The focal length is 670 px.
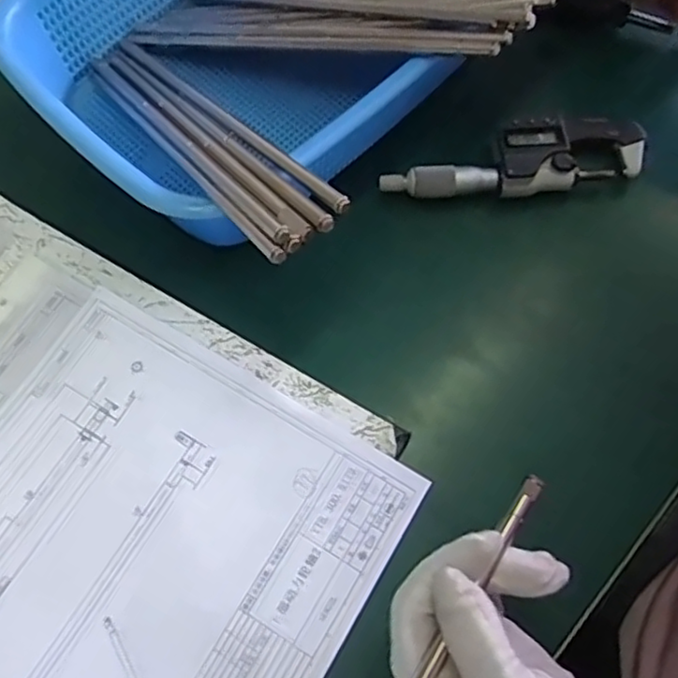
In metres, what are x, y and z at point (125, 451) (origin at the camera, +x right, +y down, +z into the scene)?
(-0.109, 0.058, 0.340)

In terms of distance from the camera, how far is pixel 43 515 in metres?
0.331

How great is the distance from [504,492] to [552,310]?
0.423 feet

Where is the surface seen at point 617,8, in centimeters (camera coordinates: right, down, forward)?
(18.3, -21.7, 43.9)

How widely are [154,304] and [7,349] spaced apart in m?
0.081

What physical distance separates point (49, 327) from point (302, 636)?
0.210m

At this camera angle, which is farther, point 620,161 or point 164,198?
point 620,161

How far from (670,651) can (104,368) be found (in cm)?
34.3

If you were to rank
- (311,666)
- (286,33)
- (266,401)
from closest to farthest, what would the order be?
1. (311,666)
2. (266,401)
3. (286,33)

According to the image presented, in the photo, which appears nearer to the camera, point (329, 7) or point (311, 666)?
point (311, 666)

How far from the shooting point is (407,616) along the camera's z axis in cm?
25.8

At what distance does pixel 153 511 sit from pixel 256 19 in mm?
292

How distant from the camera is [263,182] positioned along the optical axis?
313mm

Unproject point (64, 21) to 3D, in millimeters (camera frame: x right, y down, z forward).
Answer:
(-166, -192, 403)

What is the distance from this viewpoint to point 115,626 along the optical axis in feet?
1.015

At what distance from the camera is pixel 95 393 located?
35.2 cm

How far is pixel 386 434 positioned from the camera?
34.5 centimetres

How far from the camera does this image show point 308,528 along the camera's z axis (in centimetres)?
32.2

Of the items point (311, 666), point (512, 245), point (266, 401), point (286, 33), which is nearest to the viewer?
point (311, 666)

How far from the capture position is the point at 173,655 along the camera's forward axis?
30.2cm

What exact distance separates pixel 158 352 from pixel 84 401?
0.045 metres

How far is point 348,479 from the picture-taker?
0.330 meters
